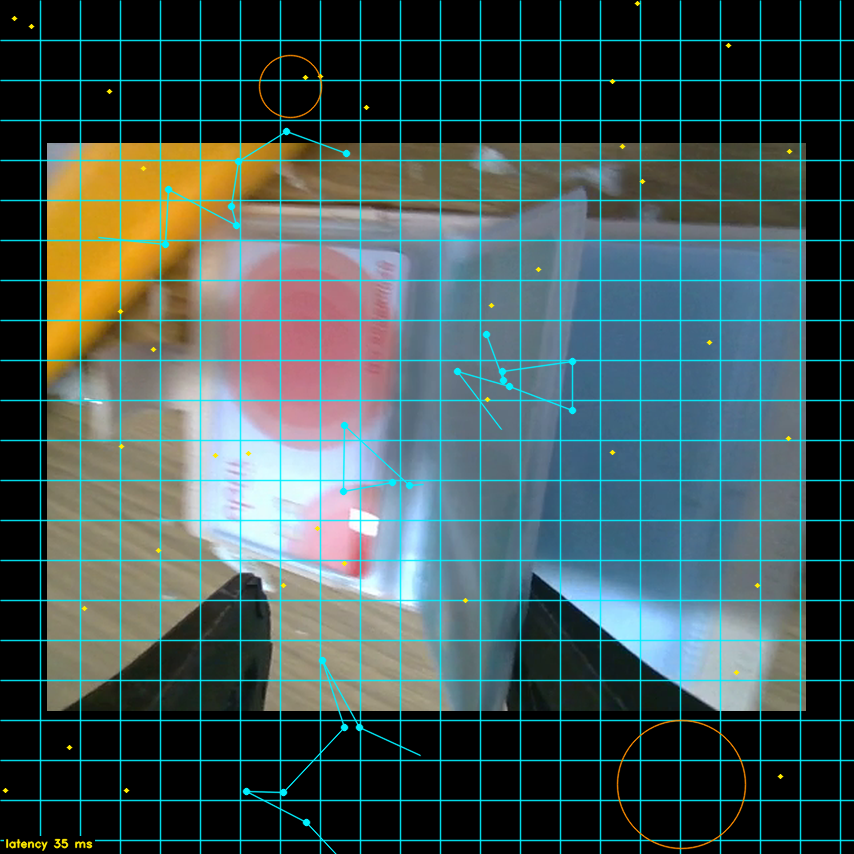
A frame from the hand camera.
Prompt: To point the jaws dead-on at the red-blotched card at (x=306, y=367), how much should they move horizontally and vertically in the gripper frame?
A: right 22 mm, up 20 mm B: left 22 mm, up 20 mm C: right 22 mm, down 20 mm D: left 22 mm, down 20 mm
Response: B: left 22 mm, up 20 mm

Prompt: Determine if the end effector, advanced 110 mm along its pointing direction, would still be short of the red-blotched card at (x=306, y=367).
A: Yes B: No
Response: B: No

